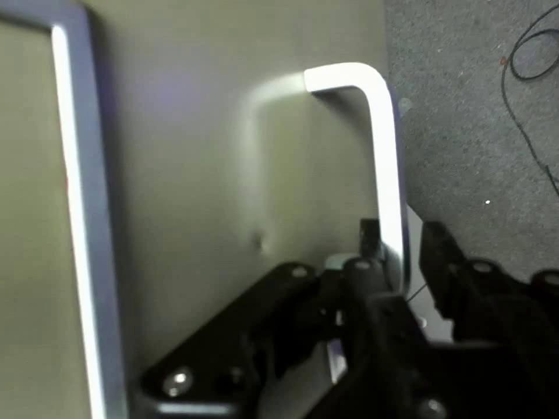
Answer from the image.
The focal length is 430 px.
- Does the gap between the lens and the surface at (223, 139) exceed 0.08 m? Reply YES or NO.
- YES
